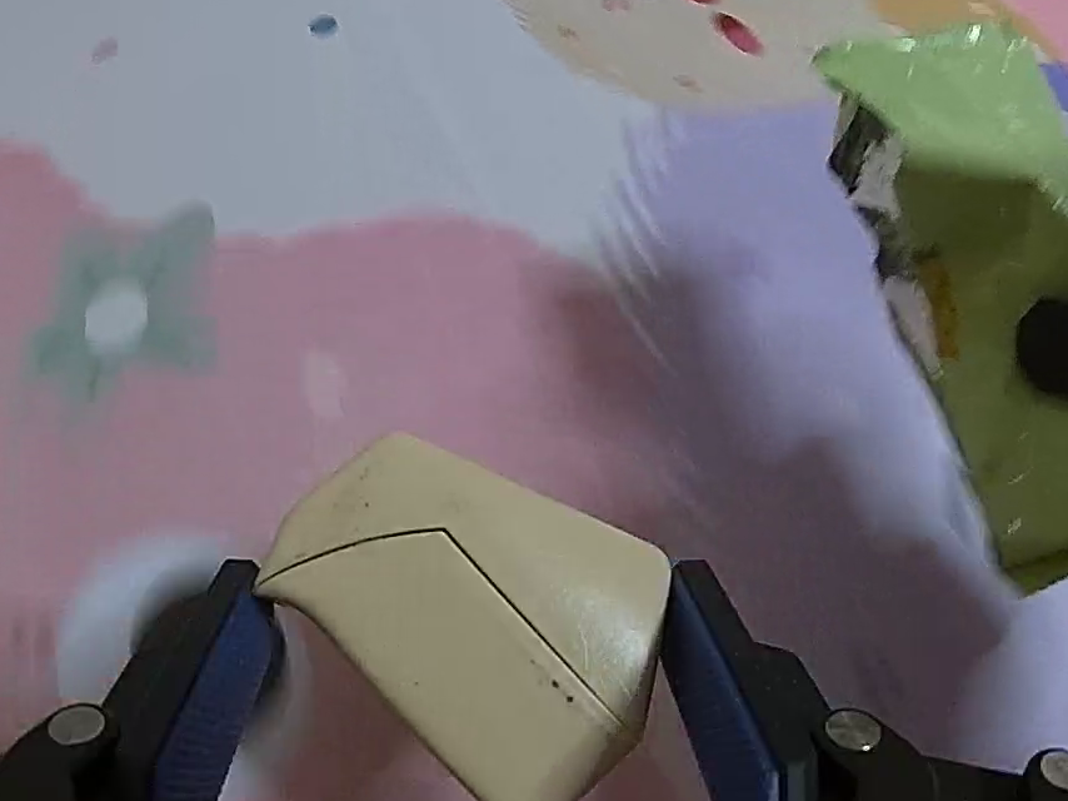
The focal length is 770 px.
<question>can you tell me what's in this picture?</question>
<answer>a robot gripper has a smooth cream-coloured object between its jaws, above a colourful pink, white and purple patterned surface with a worn green object off to the right.</answer>
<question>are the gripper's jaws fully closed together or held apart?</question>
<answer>they're held apart, with something between them.</answer>
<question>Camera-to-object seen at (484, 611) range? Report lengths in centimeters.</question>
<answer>10.3 cm</answer>
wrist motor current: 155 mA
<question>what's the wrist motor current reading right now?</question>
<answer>the wrist motor current is 155 mA.</answer>
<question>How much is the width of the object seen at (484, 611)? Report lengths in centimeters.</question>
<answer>3.8 cm</answer>
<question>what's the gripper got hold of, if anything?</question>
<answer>it's holding a smooth, cream-coloured plastic-looking object with a dark seam line across it.</answer>
